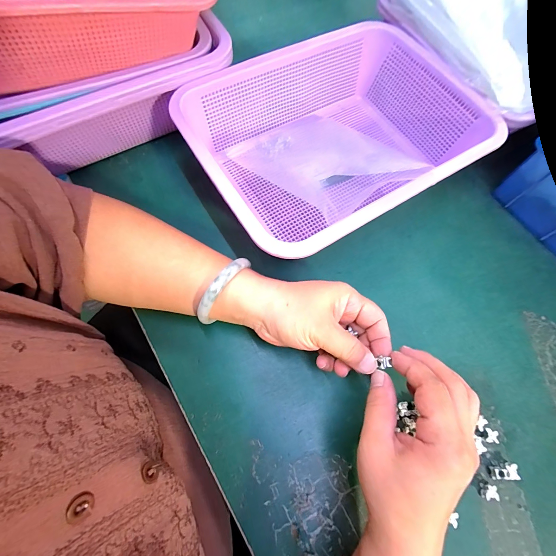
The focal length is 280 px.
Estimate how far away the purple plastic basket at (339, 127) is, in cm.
32.7
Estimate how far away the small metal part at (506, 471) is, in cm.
24.6
